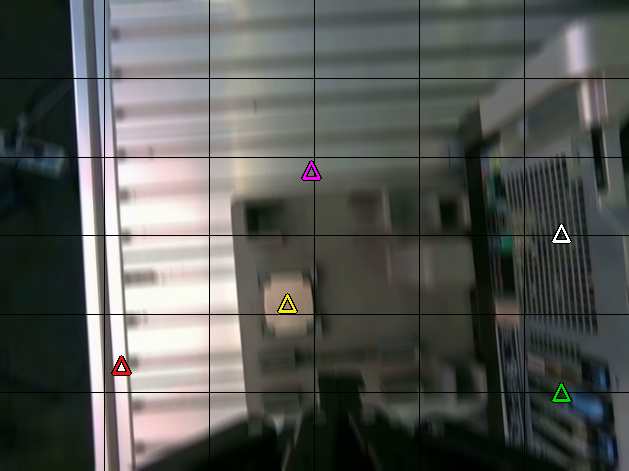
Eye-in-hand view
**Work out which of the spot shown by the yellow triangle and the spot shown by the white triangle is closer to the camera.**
spot shown by the white triangle

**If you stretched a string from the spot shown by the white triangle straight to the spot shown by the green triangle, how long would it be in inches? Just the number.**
5.1

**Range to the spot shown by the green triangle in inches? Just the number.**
11.5

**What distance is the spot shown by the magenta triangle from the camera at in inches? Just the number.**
14.7

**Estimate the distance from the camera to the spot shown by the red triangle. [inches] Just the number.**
14.2

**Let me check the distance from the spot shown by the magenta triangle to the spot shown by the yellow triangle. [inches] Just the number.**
5.0

